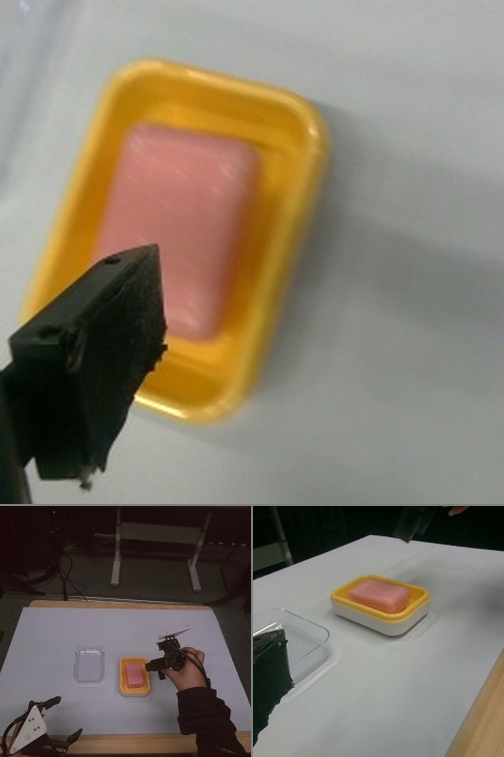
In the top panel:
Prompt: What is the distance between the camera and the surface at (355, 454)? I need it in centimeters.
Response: It's about 18.6 centimeters away.

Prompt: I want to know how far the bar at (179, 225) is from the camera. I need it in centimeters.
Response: I'd say 16.8 centimeters.

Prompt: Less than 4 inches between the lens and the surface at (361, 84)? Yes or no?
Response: No.

